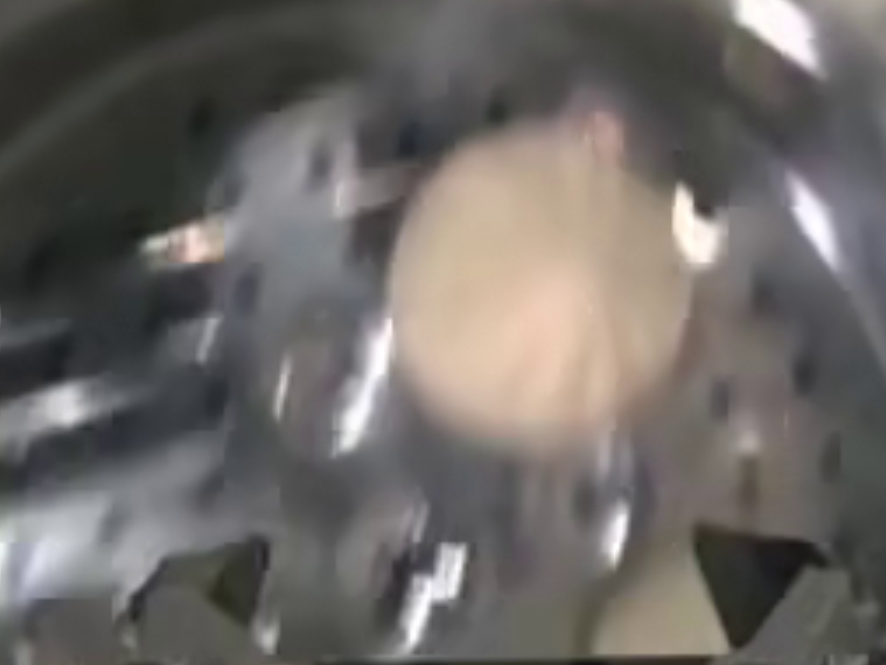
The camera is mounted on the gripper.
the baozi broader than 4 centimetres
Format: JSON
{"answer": true}
